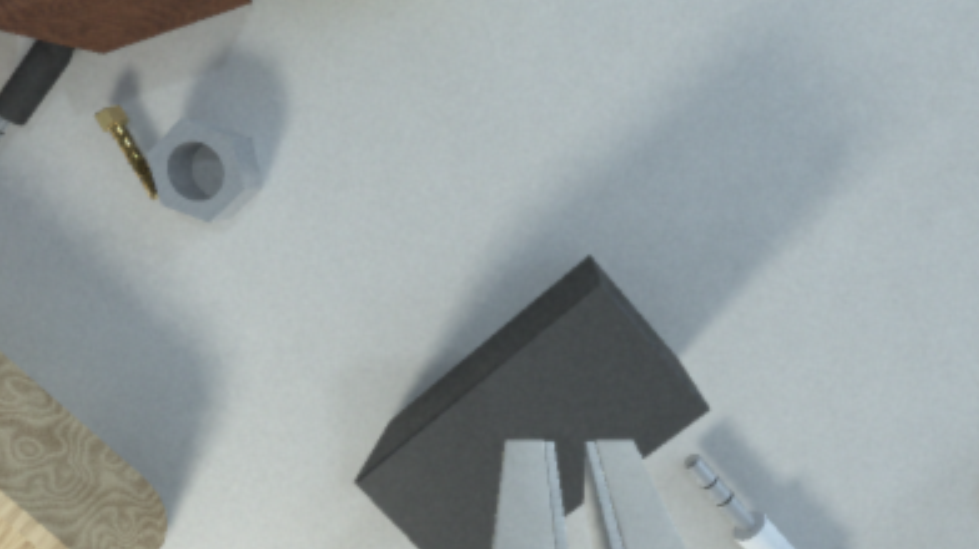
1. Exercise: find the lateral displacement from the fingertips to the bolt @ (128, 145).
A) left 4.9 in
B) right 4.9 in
A
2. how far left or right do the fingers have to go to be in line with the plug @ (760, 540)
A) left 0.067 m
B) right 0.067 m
B
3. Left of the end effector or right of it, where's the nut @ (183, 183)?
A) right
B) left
B
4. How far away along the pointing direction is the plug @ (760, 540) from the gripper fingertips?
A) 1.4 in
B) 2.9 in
B
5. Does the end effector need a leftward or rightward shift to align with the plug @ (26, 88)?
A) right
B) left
B
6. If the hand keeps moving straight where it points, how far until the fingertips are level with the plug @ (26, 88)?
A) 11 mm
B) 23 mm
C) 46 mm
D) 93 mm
D
